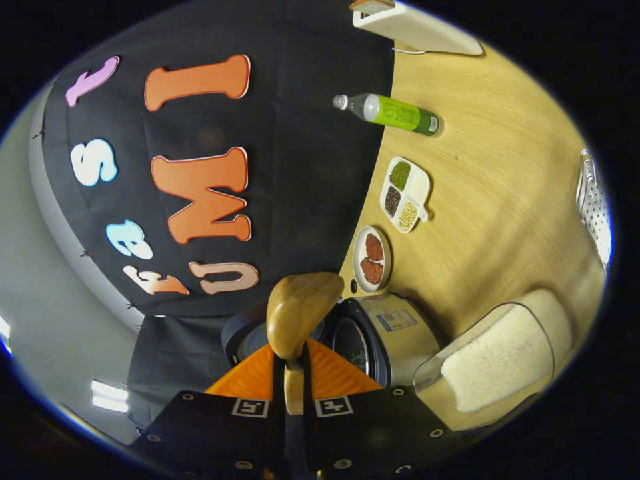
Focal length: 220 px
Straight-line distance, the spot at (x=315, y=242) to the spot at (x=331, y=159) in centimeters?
Approximately 35.8 cm
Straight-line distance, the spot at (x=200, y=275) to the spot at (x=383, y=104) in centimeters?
Approximately 94.9 cm
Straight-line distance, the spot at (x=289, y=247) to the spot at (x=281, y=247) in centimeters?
Approximately 3.1 cm
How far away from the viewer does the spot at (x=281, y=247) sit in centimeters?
Approximately 79.6 cm
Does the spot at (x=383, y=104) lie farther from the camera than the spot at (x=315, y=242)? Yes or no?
No
